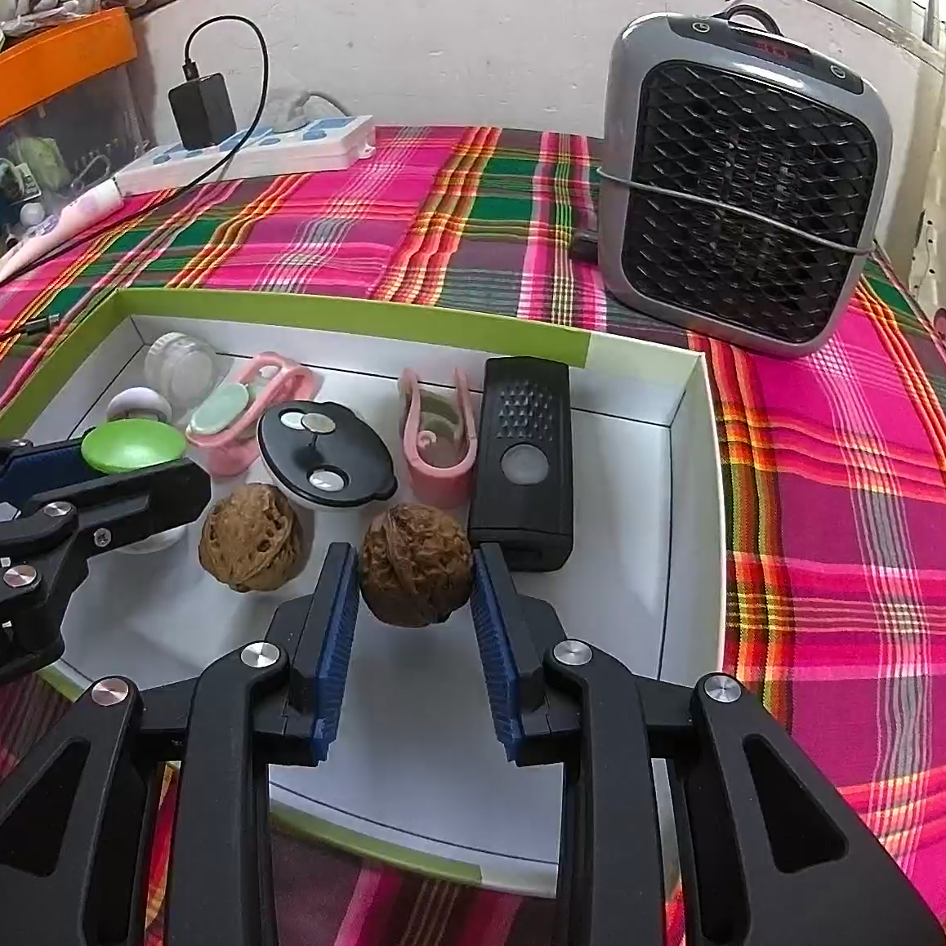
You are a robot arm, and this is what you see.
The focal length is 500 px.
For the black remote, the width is 0.026 m.
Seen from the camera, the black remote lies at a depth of 0.132 m.
